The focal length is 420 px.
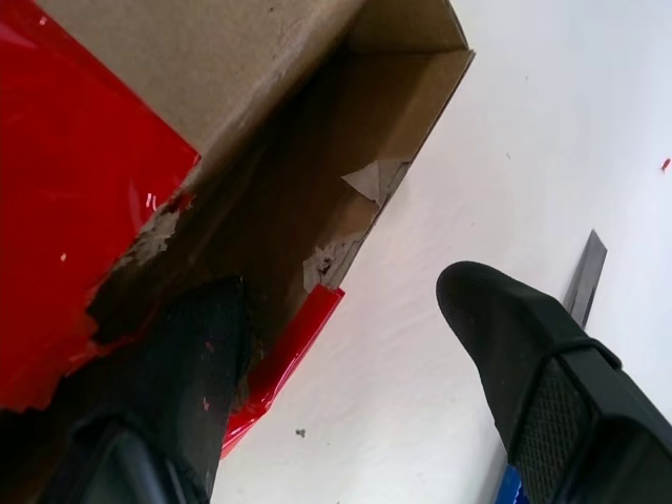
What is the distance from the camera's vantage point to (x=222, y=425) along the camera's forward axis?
74 millimetres

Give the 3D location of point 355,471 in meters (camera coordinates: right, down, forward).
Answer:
(0.010, 0.081, 0.152)

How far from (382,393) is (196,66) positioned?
127 mm

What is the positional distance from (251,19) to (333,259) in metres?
0.05

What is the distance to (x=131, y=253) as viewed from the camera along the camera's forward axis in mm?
68

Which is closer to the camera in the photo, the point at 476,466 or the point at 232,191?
the point at 232,191

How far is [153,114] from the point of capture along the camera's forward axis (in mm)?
62

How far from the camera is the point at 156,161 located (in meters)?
0.06

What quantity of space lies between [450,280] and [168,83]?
0.07 m

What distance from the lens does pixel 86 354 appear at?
0.06 m

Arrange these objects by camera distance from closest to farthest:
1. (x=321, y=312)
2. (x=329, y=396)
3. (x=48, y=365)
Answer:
(x=48, y=365) → (x=321, y=312) → (x=329, y=396)

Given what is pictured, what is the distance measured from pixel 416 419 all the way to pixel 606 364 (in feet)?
0.35

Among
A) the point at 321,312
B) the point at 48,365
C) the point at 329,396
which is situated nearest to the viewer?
the point at 48,365

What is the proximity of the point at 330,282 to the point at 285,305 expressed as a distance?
0.45 inches

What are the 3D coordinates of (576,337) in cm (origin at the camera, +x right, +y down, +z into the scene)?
(3.9, 1.4, 6.6)

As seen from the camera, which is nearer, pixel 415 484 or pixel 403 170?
pixel 403 170

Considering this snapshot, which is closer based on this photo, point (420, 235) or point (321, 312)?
point (321, 312)

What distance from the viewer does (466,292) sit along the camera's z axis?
9.2 cm

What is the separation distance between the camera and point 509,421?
7.4cm

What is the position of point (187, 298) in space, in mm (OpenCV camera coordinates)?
(-27, 9, 80)

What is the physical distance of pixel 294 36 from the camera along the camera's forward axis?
0.07 meters

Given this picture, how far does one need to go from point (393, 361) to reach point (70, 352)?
11.3 centimetres

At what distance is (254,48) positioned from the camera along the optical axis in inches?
2.63
